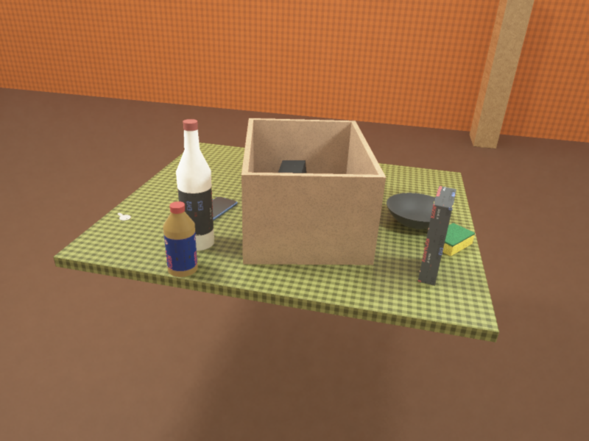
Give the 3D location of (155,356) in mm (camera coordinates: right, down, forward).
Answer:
(-515, 504, 1742)

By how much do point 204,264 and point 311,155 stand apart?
0.49 metres

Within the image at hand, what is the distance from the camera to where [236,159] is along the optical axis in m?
1.63

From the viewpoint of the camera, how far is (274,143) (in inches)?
52.68

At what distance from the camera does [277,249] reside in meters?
1.05

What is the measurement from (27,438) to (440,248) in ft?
4.41

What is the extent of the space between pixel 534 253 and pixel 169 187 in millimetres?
1983

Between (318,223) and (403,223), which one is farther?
(403,223)

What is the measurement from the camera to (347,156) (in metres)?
1.37

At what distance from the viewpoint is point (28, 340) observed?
1.79 metres

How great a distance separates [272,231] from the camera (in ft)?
3.38

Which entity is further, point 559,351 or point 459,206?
point 559,351

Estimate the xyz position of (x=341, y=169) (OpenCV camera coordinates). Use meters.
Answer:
(0.140, -0.151, 1.386)

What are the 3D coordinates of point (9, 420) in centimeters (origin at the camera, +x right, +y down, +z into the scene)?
(-89.9, 63.0, 148.0)

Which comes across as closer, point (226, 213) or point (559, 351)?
point (226, 213)

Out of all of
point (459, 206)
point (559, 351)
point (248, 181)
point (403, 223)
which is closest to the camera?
point (248, 181)

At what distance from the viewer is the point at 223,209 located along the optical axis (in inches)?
50.47

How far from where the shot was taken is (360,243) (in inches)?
41.56

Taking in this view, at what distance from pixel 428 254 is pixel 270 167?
56.5 cm

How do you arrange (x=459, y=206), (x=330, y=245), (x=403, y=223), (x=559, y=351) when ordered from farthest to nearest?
(x=559, y=351)
(x=459, y=206)
(x=403, y=223)
(x=330, y=245)

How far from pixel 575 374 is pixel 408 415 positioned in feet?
2.29

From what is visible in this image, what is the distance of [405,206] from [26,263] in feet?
6.04

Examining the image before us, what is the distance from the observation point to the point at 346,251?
3.492 ft
